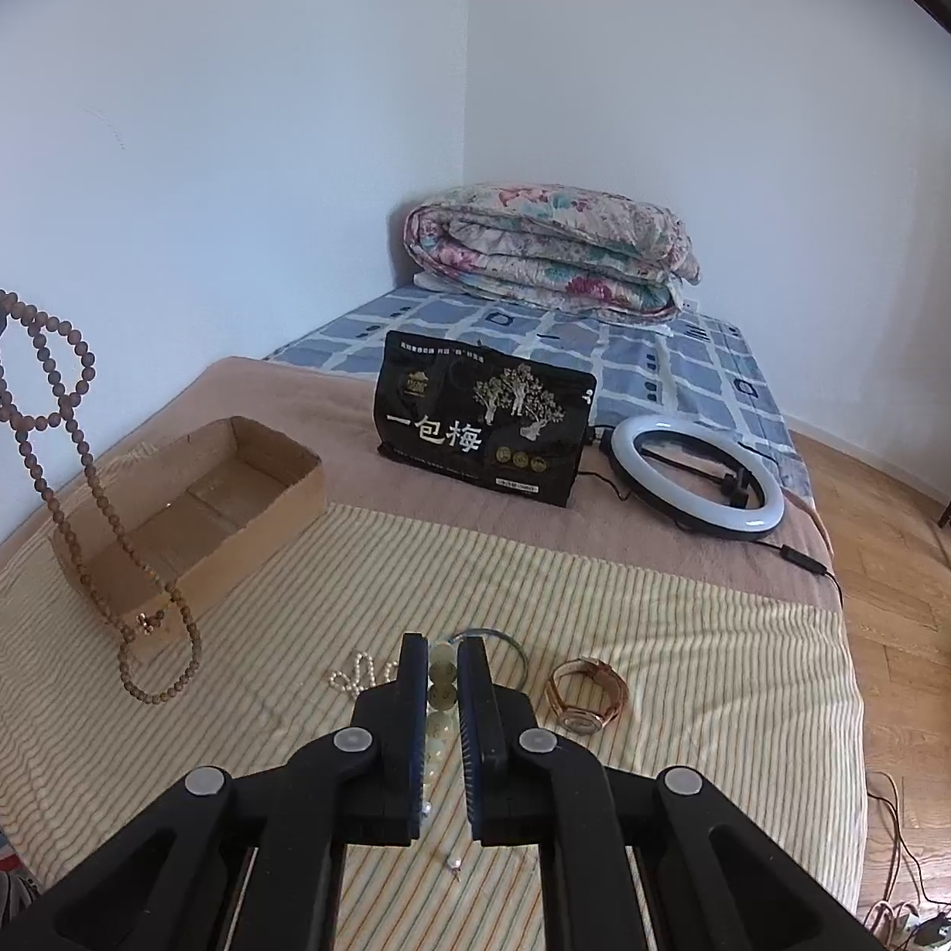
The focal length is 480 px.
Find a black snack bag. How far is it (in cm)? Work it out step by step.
Location: (484, 418)
Endpoints: (462, 480), (496, 349)
Size in the image = √((496 - 462)² + (480 - 349)²) = 135 px
True size ≈ 14.8 cm
Depth = focal length · true size / size in the image = 480 · 14.8 / 135 = 52.6 cm
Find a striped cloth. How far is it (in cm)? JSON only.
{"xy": [662, 642], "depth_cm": 36.9}
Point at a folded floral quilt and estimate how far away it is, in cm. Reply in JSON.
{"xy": [546, 248], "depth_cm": 100.3}
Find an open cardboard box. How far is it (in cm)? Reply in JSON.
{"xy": [268, 464], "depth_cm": 51.6}
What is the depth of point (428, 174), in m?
1.137
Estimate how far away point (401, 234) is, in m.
1.140
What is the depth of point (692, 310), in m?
1.310
